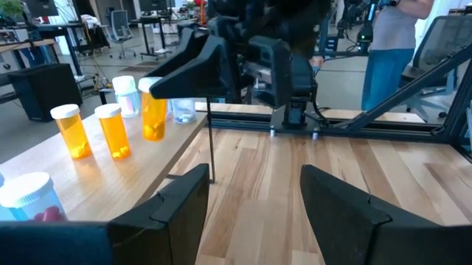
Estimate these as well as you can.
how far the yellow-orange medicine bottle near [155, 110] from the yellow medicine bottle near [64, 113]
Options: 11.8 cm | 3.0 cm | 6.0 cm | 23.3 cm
11.8 cm
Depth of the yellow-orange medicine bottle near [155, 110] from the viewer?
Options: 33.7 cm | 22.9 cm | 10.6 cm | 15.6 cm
22.9 cm
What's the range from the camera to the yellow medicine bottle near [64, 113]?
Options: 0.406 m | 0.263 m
0.263 m
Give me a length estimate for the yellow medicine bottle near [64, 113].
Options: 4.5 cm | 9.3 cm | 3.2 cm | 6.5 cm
6.5 cm
